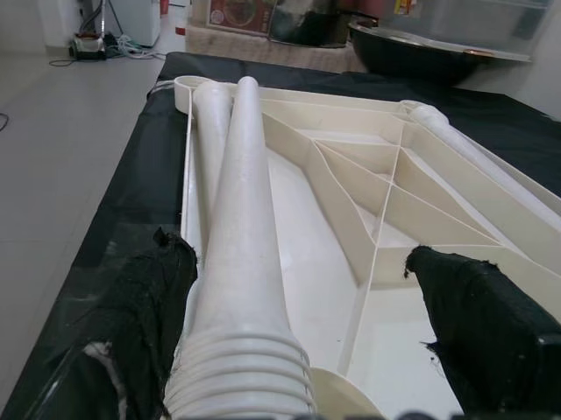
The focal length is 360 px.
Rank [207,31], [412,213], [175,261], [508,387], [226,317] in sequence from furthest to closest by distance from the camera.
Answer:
1. [207,31]
2. [412,213]
3. [226,317]
4. [175,261]
5. [508,387]

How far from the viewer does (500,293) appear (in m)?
0.07

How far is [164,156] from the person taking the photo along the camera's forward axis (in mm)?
355

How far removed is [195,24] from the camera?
1015 mm

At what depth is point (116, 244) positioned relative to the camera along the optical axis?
245 mm

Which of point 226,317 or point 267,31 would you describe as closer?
point 226,317

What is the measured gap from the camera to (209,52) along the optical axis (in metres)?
1.02

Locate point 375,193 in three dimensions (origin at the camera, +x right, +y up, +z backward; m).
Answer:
(0.082, 0.014, -0.321)

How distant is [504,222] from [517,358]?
304 millimetres

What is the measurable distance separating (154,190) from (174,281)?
235mm

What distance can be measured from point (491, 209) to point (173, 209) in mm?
290

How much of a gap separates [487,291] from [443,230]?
22.9 cm

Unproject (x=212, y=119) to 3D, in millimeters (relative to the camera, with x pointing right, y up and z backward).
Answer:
(-70, 88, -349)

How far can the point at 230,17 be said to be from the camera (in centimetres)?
100.8

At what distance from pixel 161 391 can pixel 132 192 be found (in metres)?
0.25

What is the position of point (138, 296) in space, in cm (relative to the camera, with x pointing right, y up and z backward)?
(-2.8, -1.7, -6.9)

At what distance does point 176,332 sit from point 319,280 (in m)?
0.16

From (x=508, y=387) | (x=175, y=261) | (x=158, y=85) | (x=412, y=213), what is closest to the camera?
(x=508, y=387)

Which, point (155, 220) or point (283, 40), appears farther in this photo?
point (283, 40)

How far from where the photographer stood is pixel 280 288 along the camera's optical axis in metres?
0.15

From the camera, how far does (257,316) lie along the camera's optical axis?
12.7cm

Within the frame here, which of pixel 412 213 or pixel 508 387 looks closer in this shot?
pixel 508 387

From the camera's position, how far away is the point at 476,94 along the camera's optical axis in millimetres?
846
